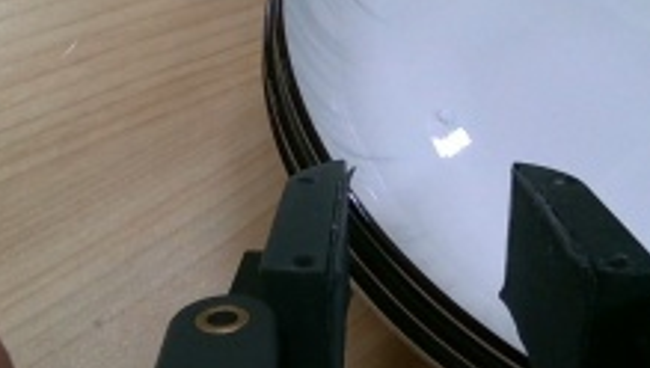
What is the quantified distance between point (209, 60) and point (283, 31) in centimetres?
7.0

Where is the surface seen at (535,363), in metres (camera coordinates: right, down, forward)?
(0.028, 0.024, 0.083)

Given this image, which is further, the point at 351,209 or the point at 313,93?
the point at 313,93

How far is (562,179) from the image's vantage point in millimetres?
87

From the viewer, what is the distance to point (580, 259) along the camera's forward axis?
7.2cm

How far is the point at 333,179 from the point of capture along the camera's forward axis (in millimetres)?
89

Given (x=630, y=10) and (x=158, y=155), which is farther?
(x=630, y=10)

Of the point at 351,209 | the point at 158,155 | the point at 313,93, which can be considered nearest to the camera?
the point at 351,209

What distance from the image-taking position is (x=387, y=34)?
167 mm

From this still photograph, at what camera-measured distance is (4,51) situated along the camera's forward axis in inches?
6.69

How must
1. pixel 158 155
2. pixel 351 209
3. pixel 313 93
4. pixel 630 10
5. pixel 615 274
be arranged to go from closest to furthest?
pixel 615 274 < pixel 351 209 < pixel 313 93 < pixel 158 155 < pixel 630 10

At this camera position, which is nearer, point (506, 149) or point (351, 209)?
point (351, 209)

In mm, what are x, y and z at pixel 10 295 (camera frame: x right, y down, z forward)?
(-63, 23, 136)

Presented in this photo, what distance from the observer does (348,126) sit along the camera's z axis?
0.142m

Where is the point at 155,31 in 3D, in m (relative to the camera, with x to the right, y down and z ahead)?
(-0.047, -0.043, 0.184)

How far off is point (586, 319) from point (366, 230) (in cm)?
3.4

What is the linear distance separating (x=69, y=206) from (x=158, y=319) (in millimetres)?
34

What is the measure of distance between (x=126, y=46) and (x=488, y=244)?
4.34 inches

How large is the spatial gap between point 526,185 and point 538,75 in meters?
0.101

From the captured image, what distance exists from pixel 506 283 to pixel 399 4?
101 millimetres

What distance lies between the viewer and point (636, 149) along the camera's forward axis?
0.175 m

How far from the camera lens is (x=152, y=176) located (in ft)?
0.518

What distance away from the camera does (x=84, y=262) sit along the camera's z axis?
142 mm
